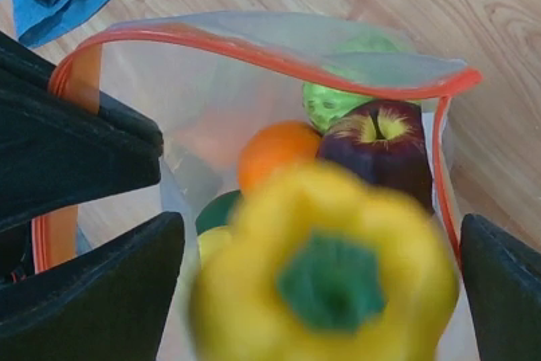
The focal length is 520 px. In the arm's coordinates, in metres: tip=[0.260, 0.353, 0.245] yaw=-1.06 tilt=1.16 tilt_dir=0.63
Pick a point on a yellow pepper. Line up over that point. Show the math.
Yellow pepper: at (324, 302)
Spot straight below the gripper: (319, 227)
Error right in the image ≈ 0.005 m
Error up in the image ≈ -0.021 m
Image right, in the arm's axes = (cos(yaw), sin(yaw)) = (cos(-1.06), sin(-1.06)) = (0.489, -0.872)
Image up, in the arm's axes = (-sin(yaw), cos(yaw)) = (0.872, 0.489)
Move = error right · image right + error up · image up = 0.005 · (0.489, -0.872) + (-0.021) · (0.872, 0.489) = (-0.016, -0.015) m
New position = tip + move = (0.260, 0.353) + (-0.016, -0.015) = (0.244, 0.338) m
Distance to move = √((-0.016)² + (-0.015)²) = 0.022 m
Lined up before moving (within 0.02 m)? 0.022 ≥ 0.02, so no
